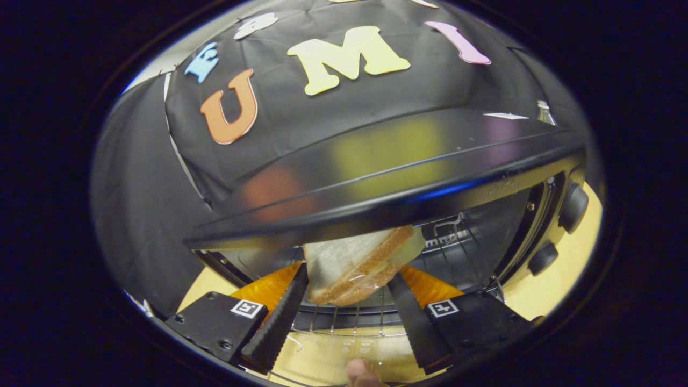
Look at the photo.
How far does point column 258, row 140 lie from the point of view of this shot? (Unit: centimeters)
~50.6 cm

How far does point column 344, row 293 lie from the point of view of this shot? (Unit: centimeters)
~10.1 cm

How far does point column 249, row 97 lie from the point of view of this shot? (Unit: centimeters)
~44.5 cm

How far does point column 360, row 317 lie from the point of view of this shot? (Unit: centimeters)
~15.0 cm

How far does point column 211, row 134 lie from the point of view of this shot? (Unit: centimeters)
~52.0 cm

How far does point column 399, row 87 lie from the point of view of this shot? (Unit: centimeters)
~37.6 cm

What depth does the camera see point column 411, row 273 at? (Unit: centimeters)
~11.0 cm

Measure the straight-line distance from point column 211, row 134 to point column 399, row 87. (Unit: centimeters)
~73.2 cm

